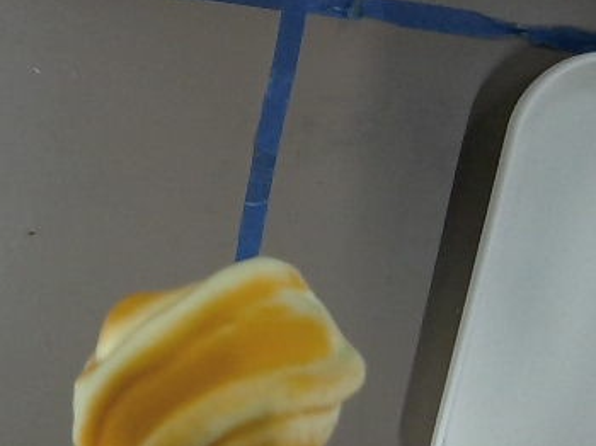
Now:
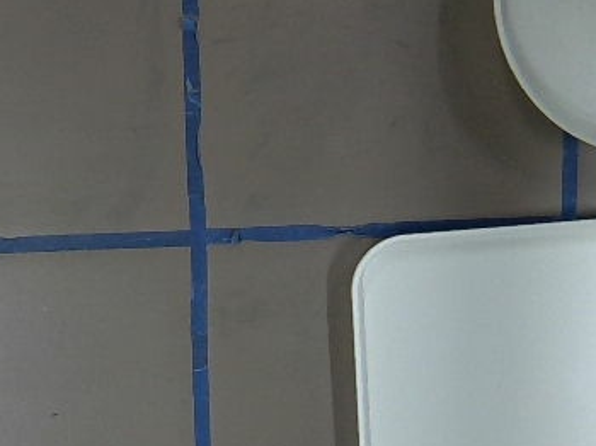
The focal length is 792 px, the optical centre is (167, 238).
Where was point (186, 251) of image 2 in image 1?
[273, 16]
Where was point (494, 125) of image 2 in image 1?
out of view
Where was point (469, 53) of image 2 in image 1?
out of view
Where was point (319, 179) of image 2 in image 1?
out of view
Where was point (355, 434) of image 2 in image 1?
[450, 329]
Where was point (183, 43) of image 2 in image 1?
out of view
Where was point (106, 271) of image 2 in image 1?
[143, 27]
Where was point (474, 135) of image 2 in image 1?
out of view
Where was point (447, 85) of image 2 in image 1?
out of view
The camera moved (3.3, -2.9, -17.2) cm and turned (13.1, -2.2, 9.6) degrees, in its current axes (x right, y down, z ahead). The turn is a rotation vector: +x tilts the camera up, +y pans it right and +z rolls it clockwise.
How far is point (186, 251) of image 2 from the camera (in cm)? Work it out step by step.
Match in image 1: (273, 16)
Lens distortion: small
With the camera's turn undone = (273, 16) rotated by (-13.1, 2.2, -9.6) degrees = (277, 185)
Parallax in x = 277 - 186 = 91 px
Pixels from centre = 277 - 167 = 110 px
Depth = (focal length * move right - pixels from centre * move ahead) / parallax = (792 * 3.3 - 110 * (-17.2)) / 91 = (2613.6 - (-1892)) / 91 = 4505.6 / 91 = 49.5 cm
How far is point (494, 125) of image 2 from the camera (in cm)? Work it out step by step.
Match in image 1: out of view, so can't triangulate
Depth by eye: about 49.2 cm
